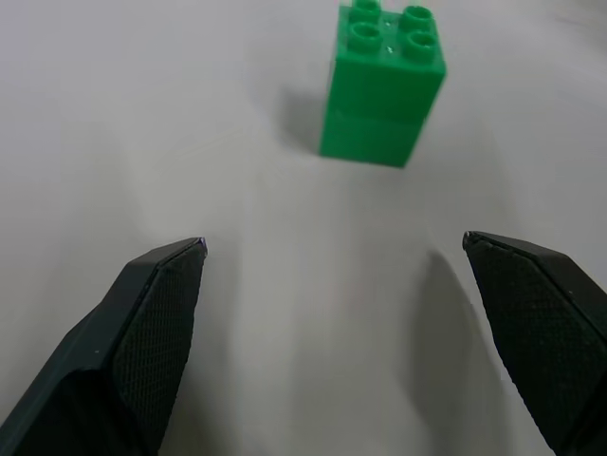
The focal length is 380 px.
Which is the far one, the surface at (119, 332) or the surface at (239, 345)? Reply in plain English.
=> The surface at (239, 345) is further.
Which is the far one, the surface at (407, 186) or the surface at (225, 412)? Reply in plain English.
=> The surface at (407, 186) is further.
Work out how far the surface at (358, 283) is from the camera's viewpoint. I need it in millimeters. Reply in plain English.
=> I'd say 102 millimetres.
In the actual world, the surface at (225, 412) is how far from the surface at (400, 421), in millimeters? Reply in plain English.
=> I get 39 millimetres.
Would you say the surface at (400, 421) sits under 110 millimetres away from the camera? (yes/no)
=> Yes.
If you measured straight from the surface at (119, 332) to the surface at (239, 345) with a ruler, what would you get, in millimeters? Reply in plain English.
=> Straight line: 36 millimetres.
